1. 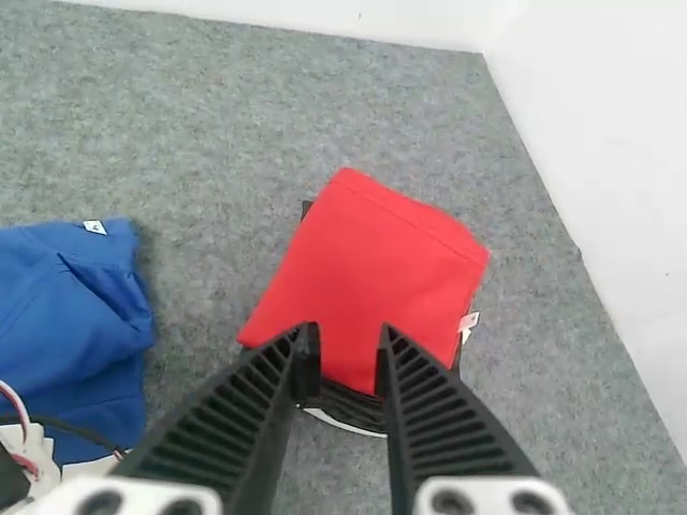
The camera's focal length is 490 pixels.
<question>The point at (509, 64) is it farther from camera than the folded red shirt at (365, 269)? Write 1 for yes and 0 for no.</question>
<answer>1</answer>
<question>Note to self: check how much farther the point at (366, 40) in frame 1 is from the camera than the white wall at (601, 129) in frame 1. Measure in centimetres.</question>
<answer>Looks like 7.9 cm.</answer>
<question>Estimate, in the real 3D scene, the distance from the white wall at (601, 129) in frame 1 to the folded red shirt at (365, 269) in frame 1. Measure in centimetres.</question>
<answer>Straight line: 30.7 cm.</answer>
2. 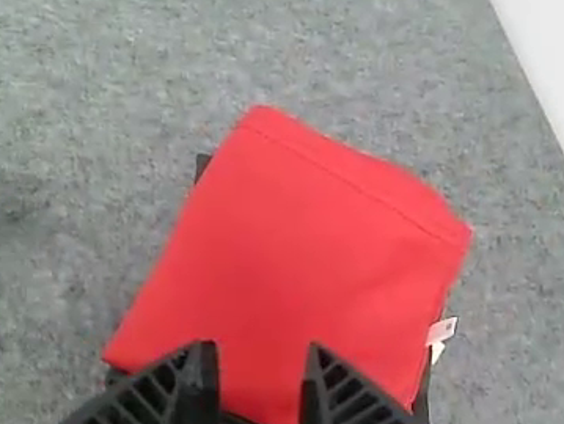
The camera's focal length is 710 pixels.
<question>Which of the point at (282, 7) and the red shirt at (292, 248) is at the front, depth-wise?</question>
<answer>The red shirt at (292, 248) is closer.</answer>
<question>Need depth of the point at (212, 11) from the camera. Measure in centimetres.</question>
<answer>I'd say 49.1 cm.</answer>
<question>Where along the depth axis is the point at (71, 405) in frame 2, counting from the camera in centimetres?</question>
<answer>It's 33.2 cm away.</answer>
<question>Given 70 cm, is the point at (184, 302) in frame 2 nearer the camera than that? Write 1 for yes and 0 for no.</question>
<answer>1</answer>
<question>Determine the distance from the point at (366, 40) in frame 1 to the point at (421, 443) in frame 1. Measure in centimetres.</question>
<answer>I get 55.2 cm.</answer>
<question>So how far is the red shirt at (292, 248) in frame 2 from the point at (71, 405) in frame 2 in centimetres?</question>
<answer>Around 13.1 cm, point to point.</answer>
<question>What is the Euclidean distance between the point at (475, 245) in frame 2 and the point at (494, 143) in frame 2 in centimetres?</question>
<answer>My estimate is 9.4 cm.</answer>
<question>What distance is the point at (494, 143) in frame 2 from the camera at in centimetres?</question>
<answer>Around 52.5 cm.</answer>
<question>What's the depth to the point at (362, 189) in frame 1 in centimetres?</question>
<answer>It's roughly 38.6 cm from the lens.</answer>
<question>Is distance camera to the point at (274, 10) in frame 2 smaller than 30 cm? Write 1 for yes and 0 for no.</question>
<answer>0</answer>
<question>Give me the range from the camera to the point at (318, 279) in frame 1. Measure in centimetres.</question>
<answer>It's 34.1 cm away.</answer>
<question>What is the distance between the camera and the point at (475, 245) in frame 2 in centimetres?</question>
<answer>Looks like 47.1 cm.</answer>
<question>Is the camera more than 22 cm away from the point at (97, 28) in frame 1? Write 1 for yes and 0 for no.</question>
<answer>1</answer>
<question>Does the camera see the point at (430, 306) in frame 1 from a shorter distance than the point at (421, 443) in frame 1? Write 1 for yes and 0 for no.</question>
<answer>0</answer>
